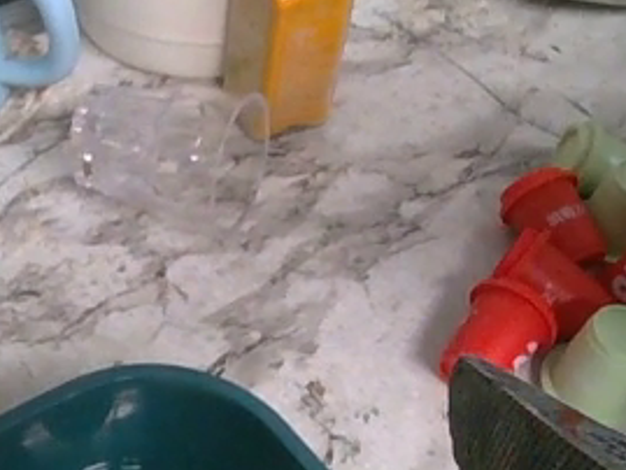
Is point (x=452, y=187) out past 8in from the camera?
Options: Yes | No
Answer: Yes
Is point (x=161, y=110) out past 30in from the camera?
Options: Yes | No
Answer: No
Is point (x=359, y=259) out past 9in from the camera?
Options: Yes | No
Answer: Yes
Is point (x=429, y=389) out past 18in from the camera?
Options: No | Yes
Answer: No
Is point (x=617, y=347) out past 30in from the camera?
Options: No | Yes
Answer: No
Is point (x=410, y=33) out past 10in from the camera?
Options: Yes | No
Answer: Yes
